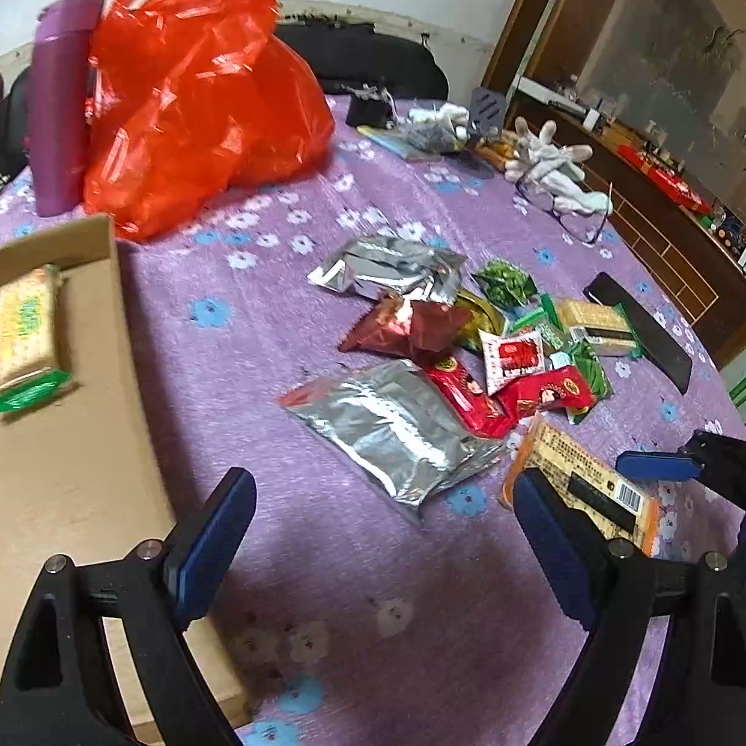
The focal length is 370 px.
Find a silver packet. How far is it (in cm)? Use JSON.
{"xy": [393, 427], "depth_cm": 17.5}
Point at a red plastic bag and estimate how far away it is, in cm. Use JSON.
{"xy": [194, 97], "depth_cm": 18.8}
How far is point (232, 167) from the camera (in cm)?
25.1
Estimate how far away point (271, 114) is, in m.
0.251
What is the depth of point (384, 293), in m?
0.234
